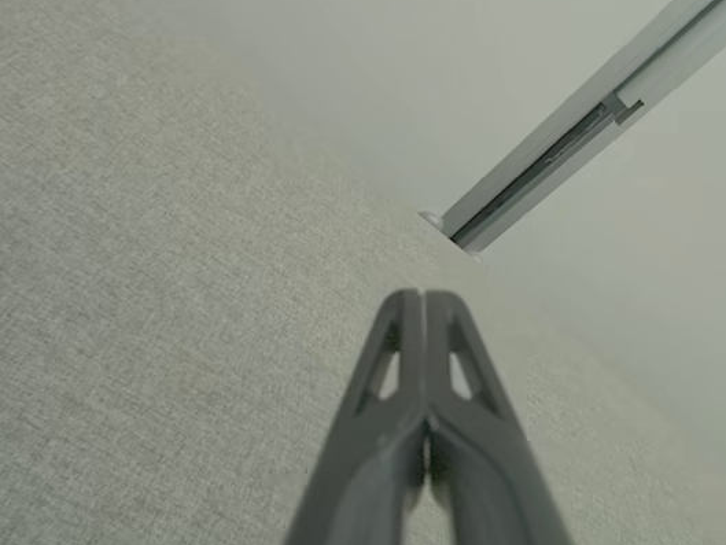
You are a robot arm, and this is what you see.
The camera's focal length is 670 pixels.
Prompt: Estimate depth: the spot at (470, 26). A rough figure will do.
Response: 70cm

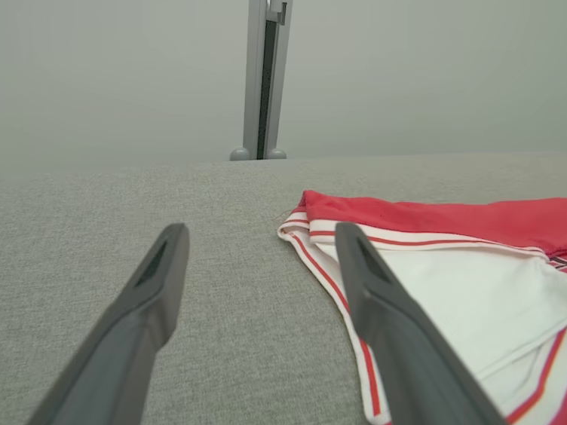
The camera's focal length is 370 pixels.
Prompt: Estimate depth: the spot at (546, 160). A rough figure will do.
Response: 50cm

